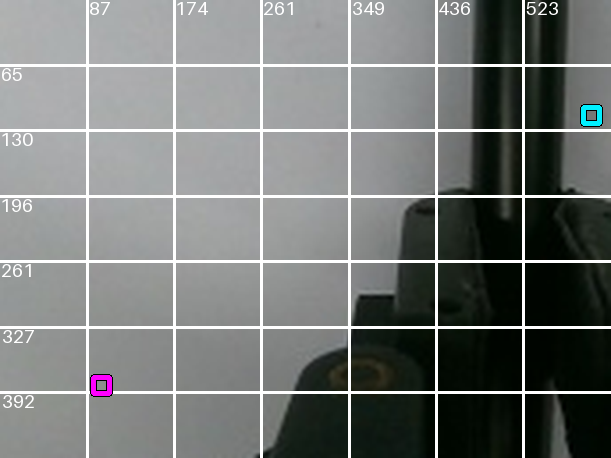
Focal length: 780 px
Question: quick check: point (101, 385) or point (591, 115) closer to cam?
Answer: point (591, 115)

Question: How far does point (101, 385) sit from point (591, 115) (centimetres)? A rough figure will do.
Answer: 9

